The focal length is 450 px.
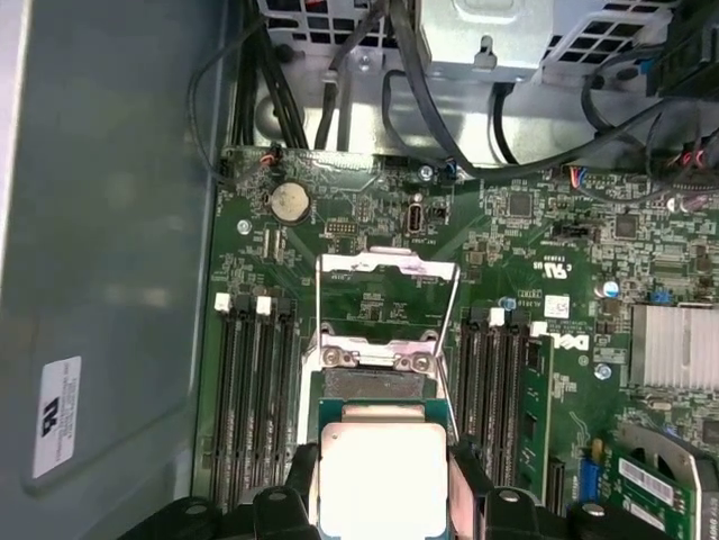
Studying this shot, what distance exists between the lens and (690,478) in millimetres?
167

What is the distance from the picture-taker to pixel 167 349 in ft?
0.64

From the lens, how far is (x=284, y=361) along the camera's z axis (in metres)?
0.23

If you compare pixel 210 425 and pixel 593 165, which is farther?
pixel 593 165

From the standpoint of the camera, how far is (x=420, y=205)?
8.85 inches

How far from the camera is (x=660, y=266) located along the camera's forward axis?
0.24m

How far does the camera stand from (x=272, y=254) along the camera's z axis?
236mm

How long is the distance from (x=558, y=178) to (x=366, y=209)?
0.345 ft

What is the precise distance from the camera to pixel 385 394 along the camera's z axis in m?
0.23

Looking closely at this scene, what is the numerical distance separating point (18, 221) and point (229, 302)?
0.13 m

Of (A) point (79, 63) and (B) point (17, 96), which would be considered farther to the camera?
(A) point (79, 63)

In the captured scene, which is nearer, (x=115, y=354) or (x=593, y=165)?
(x=115, y=354)

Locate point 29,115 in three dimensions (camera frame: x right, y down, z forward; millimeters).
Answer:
(-70, -34, 94)

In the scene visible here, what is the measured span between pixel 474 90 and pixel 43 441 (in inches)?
10.02

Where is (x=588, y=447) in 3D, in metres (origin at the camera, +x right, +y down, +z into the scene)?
(0.121, 0.090, 0.233)

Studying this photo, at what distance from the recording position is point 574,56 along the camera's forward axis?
243mm

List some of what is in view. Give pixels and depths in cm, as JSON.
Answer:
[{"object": "dark square socket", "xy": [373, 386], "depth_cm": 22.9}, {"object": "cpu", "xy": [382, 470], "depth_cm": 14.9}]

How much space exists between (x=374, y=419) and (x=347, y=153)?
14.3cm
